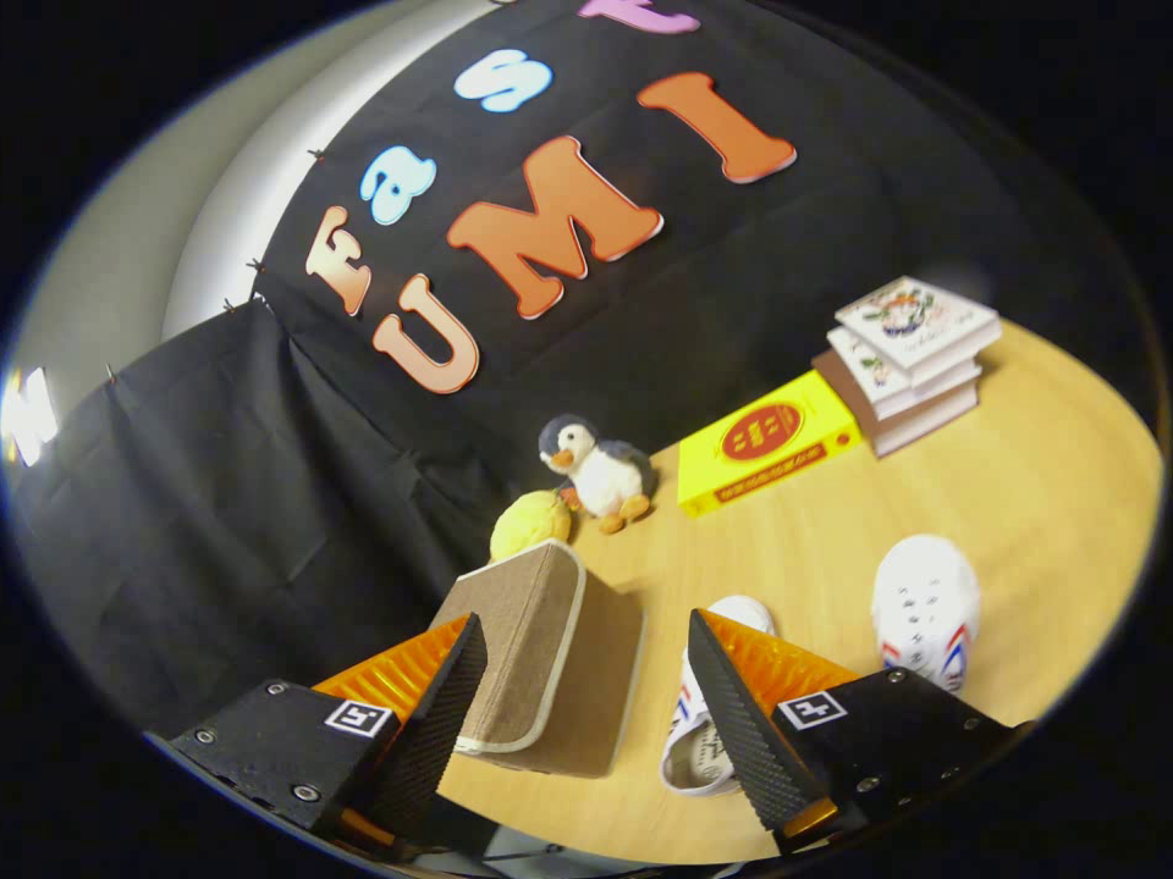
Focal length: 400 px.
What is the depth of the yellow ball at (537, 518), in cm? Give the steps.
Actual size: about 13.6 cm
Edge pixels: (494, 531), (567, 510)
Size in pixels = sqrt((567 - 494)^2 + (531 - 510)^2) = 76 px
Depth = focal length * actual size / size in pixels = 400 * 13.6 / 76 = 71.6 cm
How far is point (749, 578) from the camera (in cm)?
39.0
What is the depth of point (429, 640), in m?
0.114
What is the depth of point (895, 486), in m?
0.336
